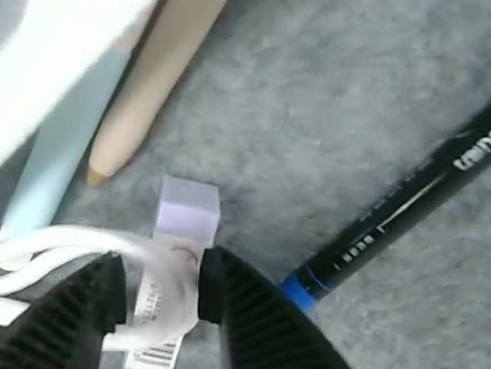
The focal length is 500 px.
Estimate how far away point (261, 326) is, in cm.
10.2
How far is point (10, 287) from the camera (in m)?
0.148
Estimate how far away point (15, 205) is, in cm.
13.5
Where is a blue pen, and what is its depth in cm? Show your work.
Location: (418, 181)
Endpoints: (404, 179), (431, 211)
Span in pixels = sqrt((431 - 404)**2 + (211 - 179)**2) = 42 px
Physical span ~ 1.0 cm
Depth = focal length * physical span / span in pixels = 500 * 1.0 / 42 = 11.9 cm
